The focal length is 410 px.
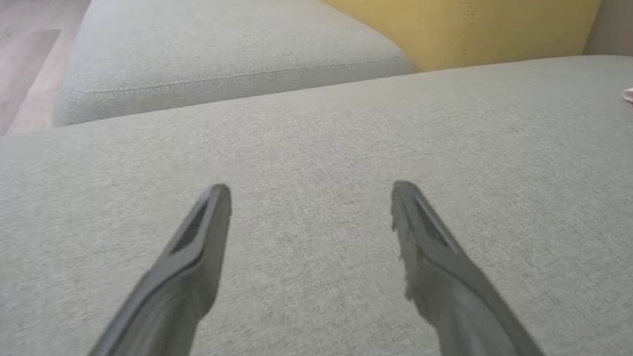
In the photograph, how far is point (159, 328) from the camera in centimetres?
6.6

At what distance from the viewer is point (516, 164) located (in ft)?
0.945

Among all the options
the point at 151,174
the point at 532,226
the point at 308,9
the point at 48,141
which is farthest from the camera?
the point at 308,9

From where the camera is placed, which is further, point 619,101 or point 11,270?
point 619,101

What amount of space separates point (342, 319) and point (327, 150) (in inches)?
5.41

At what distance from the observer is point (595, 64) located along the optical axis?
51.2cm

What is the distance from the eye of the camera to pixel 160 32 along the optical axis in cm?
63.0

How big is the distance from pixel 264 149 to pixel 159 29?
0.463 metres

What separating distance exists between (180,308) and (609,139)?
35.9 centimetres

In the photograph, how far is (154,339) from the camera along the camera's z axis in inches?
2.52

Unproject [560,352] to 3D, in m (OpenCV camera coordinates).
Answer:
(0.103, 0.074, 0.182)

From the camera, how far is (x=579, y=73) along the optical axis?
1.534ft

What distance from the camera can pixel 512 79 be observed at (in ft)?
1.415

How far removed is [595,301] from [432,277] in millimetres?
168

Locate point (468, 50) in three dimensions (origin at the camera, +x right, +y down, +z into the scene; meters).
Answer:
(0.244, -0.205, 0.645)

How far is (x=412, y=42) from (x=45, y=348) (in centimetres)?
68.9

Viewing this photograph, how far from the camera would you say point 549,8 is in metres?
0.632

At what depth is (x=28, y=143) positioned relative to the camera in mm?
312

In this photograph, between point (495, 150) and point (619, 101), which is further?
point (619, 101)

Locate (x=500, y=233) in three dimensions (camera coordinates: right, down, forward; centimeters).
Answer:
(10.2, 3.0, 23.4)

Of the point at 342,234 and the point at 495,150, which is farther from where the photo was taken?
the point at 495,150

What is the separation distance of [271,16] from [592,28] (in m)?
0.583

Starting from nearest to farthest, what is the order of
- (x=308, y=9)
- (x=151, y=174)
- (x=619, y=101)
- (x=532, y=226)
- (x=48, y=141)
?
(x=532, y=226)
(x=151, y=174)
(x=48, y=141)
(x=619, y=101)
(x=308, y=9)
